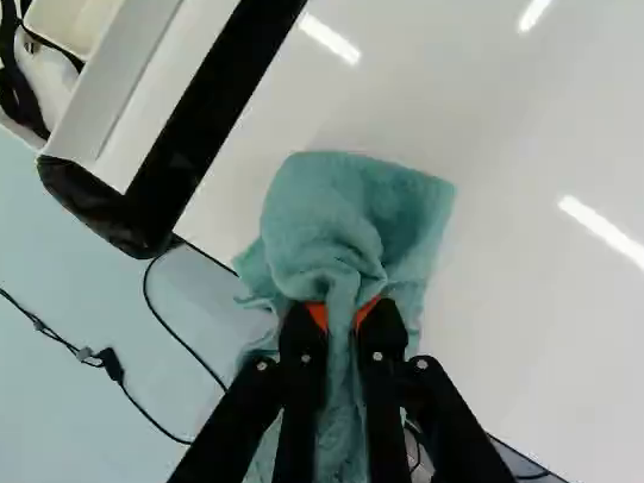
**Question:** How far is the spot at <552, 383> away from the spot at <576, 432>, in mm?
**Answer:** 43 mm

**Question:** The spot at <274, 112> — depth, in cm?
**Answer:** 20.8 cm

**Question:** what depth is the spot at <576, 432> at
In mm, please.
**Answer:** 192 mm

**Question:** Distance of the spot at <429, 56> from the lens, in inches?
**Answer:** 7.6 in

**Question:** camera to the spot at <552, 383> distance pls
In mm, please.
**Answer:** 192 mm

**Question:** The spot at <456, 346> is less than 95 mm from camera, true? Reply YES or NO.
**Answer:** NO

